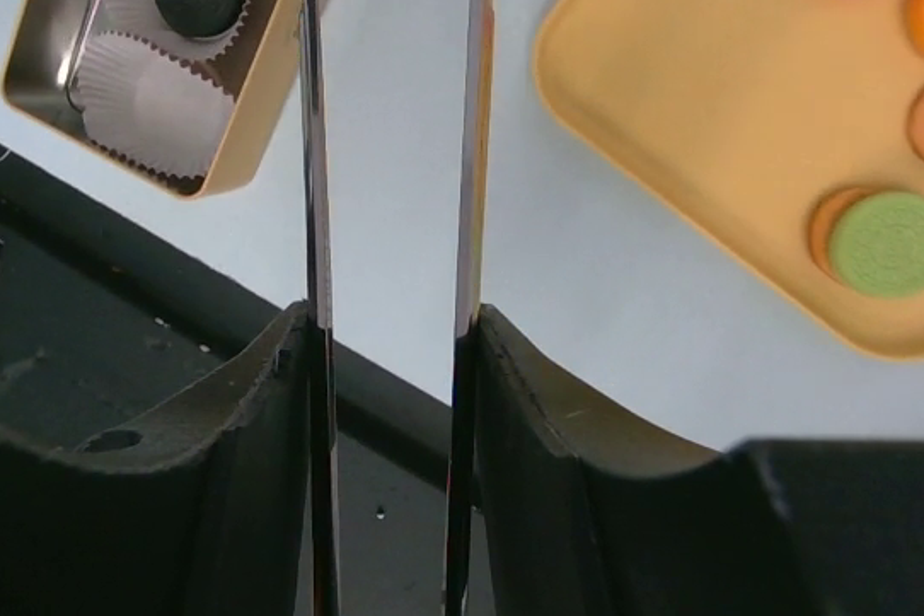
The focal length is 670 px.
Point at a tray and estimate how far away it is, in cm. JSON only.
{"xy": [742, 91], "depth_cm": 28.5}
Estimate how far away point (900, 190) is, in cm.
27.7
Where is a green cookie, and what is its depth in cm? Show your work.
Position in the image: (882, 248)
Edges: (883, 193), (883, 296)
Span in pixels = 296 - 193 = 103 px
True span ~ 4.2 cm
Depth = focal length * true span / span in pixels = 670 * 4.2 / 103 = 27.3 cm
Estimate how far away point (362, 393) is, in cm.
35.0
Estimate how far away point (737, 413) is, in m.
0.310
